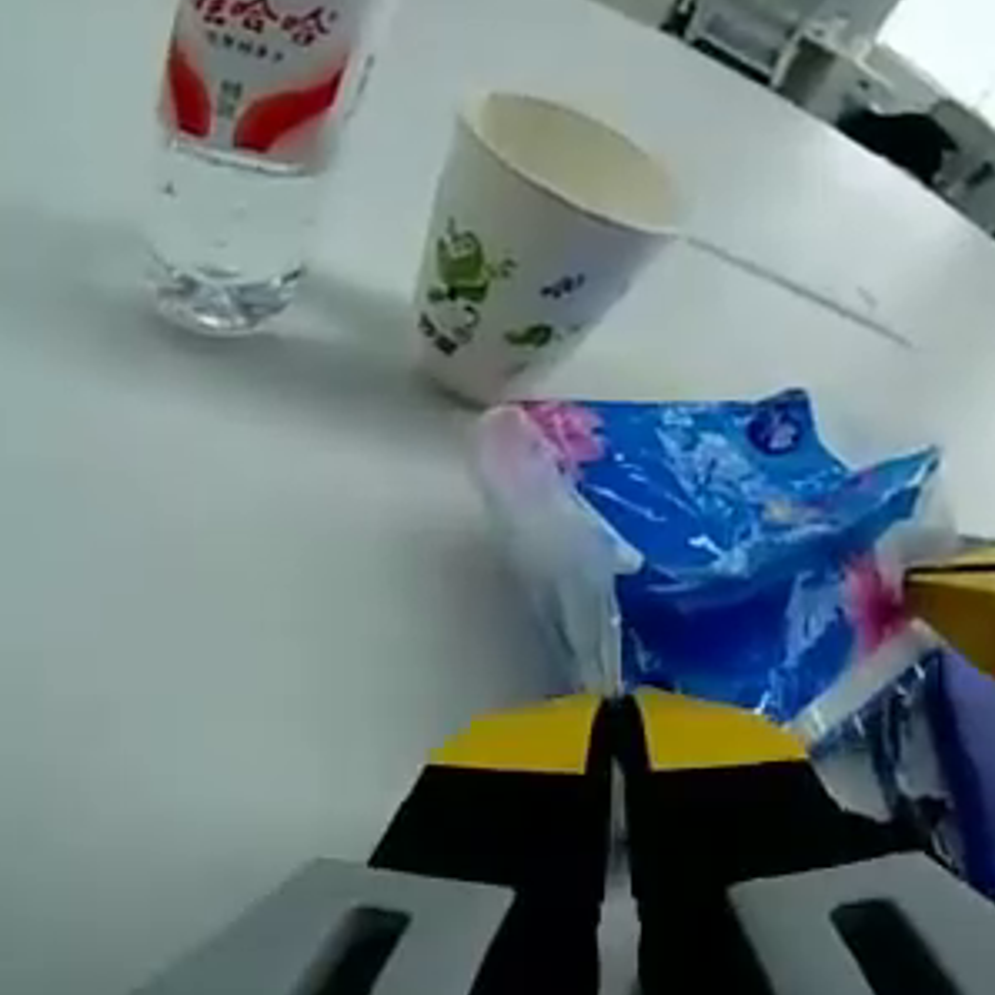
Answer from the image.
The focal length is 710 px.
Find the depth of the paper cup. (Unit: cm)
Answer: 17.1 cm
The paper cup — how wide is it in reality? (Unit: cm)
Answer: 5.9 cm
Sanity check: how long is the paper cup really? (Unit: cm)
Answer: 9.1 cm
